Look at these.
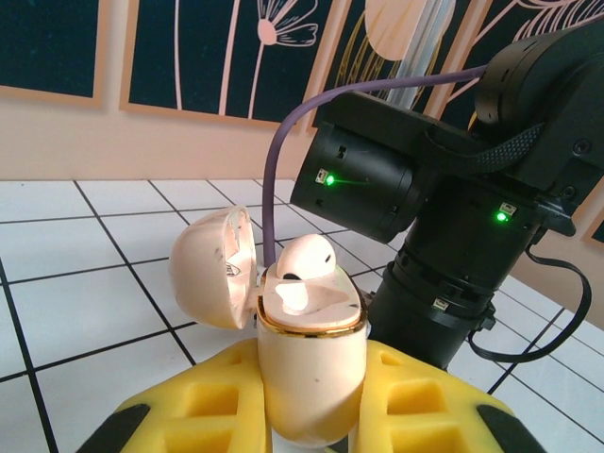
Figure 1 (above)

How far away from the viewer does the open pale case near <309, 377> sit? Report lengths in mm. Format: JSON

{"result_mm": 65}

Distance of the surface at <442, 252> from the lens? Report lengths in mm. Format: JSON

{"result_mm": 193}

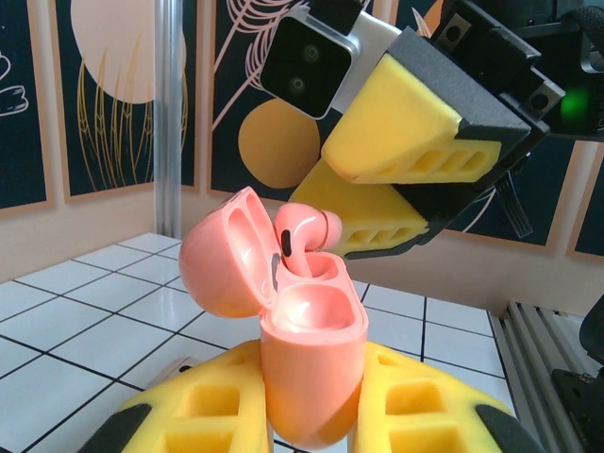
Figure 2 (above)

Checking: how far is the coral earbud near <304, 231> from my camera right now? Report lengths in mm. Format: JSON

{"result_mm": 105}

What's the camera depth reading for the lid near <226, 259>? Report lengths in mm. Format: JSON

{"result_mm": 68}

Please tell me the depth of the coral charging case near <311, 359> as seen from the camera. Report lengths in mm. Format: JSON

{"result_mm": 64}

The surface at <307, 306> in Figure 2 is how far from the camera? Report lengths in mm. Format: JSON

{"result_mm": 82}

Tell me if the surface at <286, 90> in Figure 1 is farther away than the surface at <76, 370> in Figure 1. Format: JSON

{"result": true}

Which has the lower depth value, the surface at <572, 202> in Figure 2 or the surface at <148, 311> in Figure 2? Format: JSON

{"result": "surface at <148, 311> in Figure 2"}

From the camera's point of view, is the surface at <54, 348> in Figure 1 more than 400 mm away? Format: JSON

{"result": false}

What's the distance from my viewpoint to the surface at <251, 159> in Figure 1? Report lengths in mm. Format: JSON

{"result_mm": 677}

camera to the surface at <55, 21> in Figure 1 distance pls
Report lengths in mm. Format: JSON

{"result_mm": 401}

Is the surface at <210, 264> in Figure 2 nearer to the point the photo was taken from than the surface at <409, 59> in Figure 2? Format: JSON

{"result": true}

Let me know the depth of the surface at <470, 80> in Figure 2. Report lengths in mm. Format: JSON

{"result_mm": 129}

